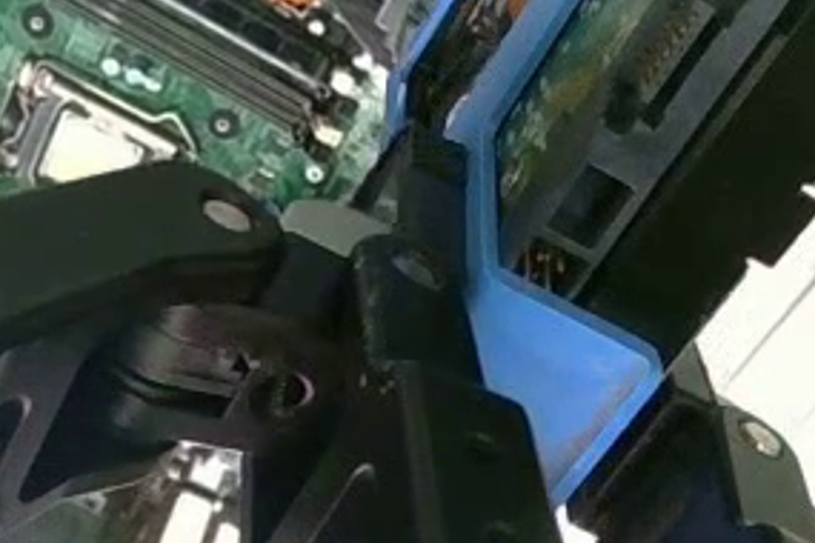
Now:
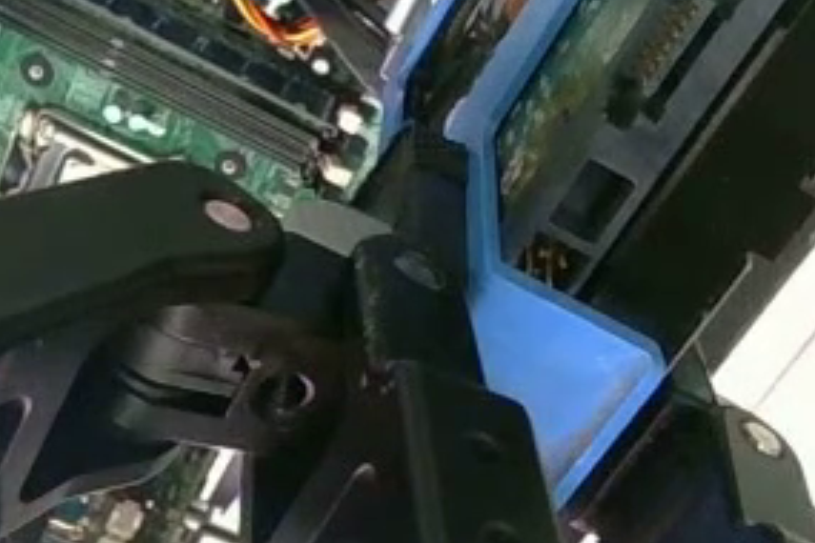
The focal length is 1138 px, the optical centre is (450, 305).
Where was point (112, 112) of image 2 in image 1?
[110, 66]
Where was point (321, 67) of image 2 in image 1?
[317, 28]
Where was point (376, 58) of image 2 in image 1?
[370, 16]
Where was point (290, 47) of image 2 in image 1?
[287, 6]
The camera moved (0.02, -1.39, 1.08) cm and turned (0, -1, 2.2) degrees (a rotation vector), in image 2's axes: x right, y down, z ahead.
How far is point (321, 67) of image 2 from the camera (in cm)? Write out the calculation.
Same point in image 1: (317, 28)
Lens distortion: small
Corrected for the turn = (317, 28) rotated by (0, 1, -2.2) degrees = (327, 33)
Disparity in y = 33 - 67 = -34 px
Pixels from centre = 33 - 305 = -272 px
Depth = (focal length * move down - pixels from centre * move ahead) / disparity = (1138 * (-1.39) - (-272) * 1.08) / (-34) = (-1581.82 - (-293.76)) / (-34) = -1288.06 / (-34) = 37.9 cm
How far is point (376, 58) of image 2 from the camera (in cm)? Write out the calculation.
Same point in image 1: (370, 16)
Lens distortion: small
Corrected for the turn = (370, 16) rotated by (0, 1, -2.2) degrees = (379, 19)
Disparity in y = 19 - 58 = -39 px
Pixels from centre = 19 - 305 = -286 px
Depth = (focal length * move down - pixels from centre * move ahead) / disparity = (1138 * (-1.39) - (-286) * 1.08) / (-39) = (-1581.82 - (-308.88)) / (-39) = -1272.94 / (-39) = 32.6 cm
